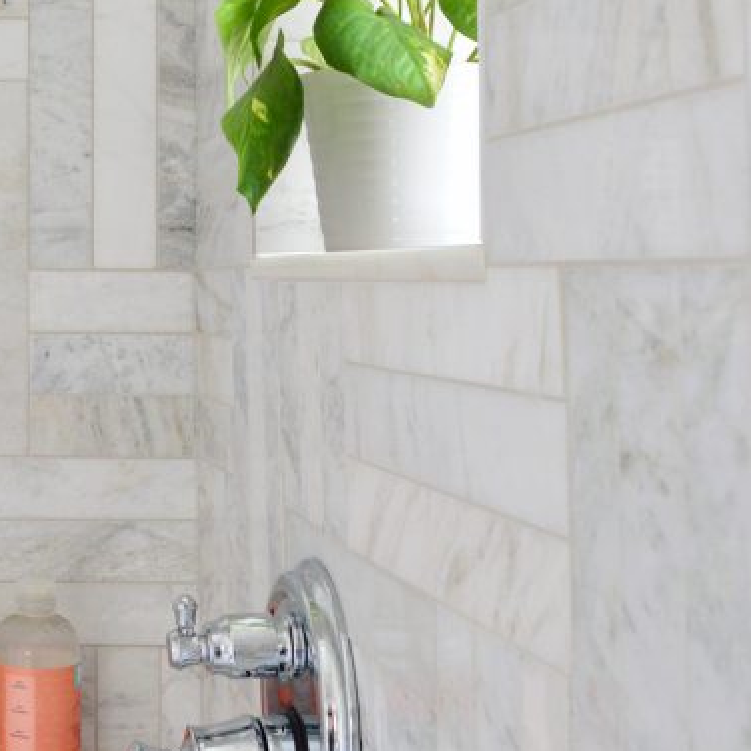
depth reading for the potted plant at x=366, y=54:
1.8 metres.
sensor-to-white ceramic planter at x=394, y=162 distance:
1.8 metres.
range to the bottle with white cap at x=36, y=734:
2.3 metres.
